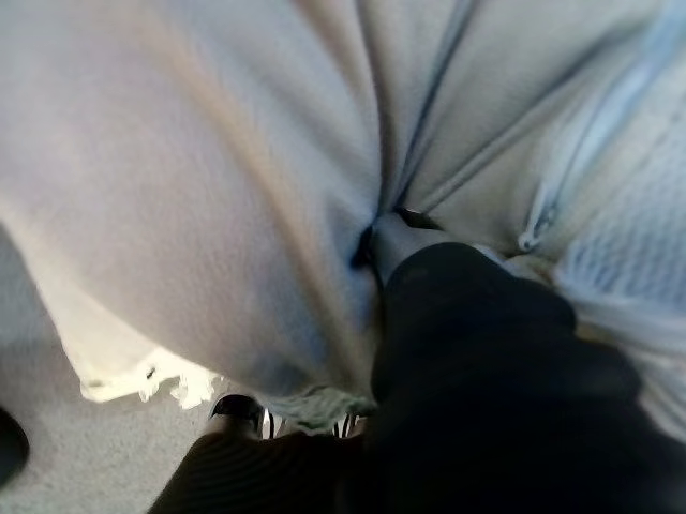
* **depth of the surface at column 56, row 358:** 27.5 centimetres
* **distance camera to the surface at column 176, row 424:** 29.2 centimetres
* **lens-to-surface at column 16, row 413 distance:** 26.3 centimetres
